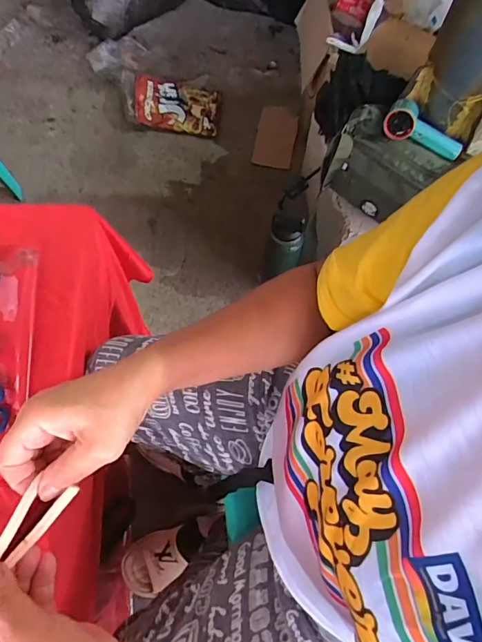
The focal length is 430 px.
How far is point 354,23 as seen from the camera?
1.177m

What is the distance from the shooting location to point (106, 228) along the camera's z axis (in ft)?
2.417

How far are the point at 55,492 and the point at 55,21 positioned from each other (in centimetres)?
192.4

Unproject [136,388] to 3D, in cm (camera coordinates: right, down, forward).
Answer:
(-7.6, 4.9, 31.3)

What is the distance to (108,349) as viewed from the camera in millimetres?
592

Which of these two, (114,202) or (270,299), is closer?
(270,299)

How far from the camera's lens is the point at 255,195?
4.236 ft

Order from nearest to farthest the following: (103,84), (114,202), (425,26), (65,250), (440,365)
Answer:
(440,365), (65,250), (425,26), (114,202), (103,84)

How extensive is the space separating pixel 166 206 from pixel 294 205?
1.552ft

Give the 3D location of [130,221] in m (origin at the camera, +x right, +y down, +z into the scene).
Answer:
(-0.324, -0.290, 1.269)

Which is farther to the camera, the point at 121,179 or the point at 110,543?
the point at 121,179

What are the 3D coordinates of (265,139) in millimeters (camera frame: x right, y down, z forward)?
(77, -573, 1368)

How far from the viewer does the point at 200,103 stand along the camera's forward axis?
1420 mm

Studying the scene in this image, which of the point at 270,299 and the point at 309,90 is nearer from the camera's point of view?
the point at 270,299

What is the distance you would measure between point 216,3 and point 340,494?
1.884 m

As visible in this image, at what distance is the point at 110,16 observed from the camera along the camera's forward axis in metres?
1.524

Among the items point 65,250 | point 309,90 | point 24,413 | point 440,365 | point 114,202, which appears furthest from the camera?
point 114,202

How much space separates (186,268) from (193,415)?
71.9cm

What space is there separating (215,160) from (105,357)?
94.5 centimetres

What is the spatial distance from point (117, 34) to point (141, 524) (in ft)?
5.444

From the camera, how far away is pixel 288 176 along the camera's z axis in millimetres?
1319

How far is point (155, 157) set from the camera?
1.340 meters

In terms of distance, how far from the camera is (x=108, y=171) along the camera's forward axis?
1.356 metres
